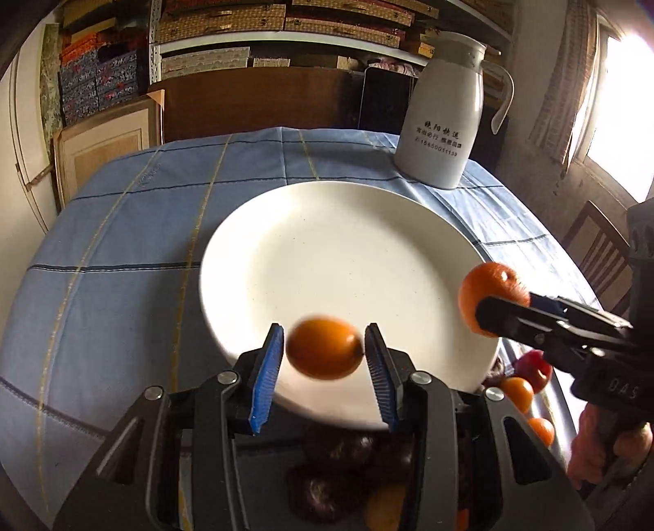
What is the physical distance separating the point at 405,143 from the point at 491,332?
39.6 cm

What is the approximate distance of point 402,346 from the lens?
0.182 meters

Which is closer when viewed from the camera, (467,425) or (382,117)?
(467,425)

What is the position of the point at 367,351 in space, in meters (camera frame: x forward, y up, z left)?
(0.111, -0.039, -0.020)

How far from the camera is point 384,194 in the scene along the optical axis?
0.283 metres

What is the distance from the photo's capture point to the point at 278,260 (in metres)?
0.226

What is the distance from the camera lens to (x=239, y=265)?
20.3 centimetres

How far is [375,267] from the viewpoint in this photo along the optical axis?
237mm

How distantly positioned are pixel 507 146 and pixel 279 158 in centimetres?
149.6

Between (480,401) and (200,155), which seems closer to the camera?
(480,401)

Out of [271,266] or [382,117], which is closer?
[271,266]

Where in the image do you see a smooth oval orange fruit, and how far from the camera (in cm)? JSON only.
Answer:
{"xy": [324, 348], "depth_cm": 10.5}

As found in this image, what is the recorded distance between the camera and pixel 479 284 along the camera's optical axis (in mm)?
120

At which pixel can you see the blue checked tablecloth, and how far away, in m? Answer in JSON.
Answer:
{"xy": [123, 253], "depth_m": 0.213}

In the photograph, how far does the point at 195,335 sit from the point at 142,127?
3.474 ft

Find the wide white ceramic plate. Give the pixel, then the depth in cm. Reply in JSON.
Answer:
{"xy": [343, 266], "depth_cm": 23.3}

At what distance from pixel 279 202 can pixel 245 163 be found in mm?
183

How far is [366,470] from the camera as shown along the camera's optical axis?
100 mm

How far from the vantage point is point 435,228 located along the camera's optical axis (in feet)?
0.856

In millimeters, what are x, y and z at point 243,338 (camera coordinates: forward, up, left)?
(153, -45, 52)
